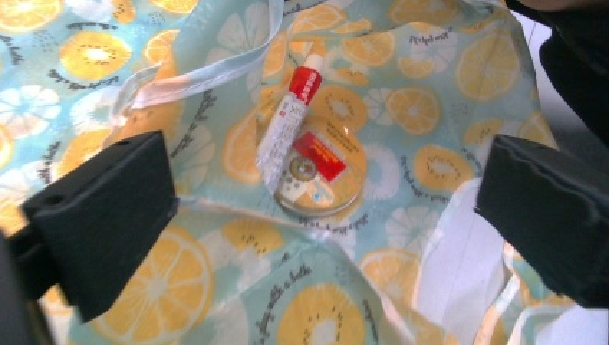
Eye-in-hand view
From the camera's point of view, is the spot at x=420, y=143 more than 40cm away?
no
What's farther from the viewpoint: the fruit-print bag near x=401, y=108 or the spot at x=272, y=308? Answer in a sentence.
The fruit-print bag near x=401, y=108 is further away.
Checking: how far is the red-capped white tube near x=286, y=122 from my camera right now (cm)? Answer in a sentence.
The red-capped white tube near x=286, y=122 sits about 19.5cm away.
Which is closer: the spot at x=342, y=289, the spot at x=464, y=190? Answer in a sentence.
The spot at x=342, y=289 sits closer.
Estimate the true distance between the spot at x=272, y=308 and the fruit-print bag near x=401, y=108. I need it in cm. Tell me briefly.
About 19.5cm, straight-line.
